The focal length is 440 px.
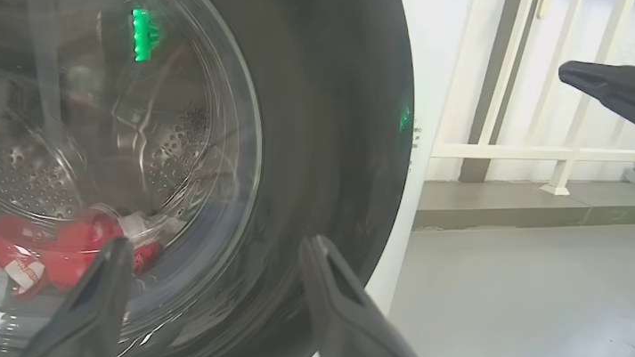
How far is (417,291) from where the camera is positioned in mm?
1132

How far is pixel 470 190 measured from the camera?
1.76 m

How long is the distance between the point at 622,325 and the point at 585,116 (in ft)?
2.96

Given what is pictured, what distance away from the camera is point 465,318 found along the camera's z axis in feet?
3.46

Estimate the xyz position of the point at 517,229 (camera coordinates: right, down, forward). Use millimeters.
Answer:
(670, 178, 1642)

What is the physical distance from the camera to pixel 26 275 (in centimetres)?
33.4

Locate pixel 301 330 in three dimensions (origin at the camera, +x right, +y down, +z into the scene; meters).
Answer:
(-0.011, 0.116, 0.328)

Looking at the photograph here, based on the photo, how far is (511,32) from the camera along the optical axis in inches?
65.77

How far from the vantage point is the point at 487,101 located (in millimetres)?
1690

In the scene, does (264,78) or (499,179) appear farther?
(499,179)

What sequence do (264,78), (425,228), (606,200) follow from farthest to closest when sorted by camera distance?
(606,200), (425,228), (264,78)

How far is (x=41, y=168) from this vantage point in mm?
352

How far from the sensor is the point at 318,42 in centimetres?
27.0

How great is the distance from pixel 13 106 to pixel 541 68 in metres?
1.82

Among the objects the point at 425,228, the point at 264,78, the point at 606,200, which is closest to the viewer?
the point at 264,78

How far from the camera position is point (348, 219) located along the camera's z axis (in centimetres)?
31.6

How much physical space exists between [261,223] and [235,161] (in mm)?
52

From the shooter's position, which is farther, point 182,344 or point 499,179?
point 499,179

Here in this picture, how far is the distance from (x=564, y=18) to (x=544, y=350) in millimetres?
1230

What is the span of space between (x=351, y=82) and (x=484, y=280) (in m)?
1.09

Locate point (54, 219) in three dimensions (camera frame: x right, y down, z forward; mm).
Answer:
(-247, 38, 370)

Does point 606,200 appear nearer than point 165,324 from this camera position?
No
